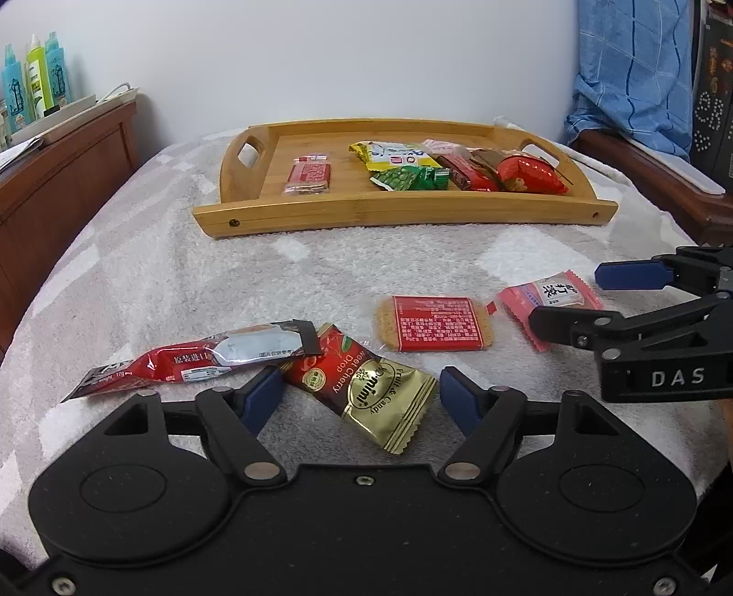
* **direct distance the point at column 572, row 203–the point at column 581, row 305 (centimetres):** 13
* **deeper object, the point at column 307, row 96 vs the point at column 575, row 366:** point at column 307, row 96
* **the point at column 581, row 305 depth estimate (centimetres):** 18
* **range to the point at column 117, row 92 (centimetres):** 46
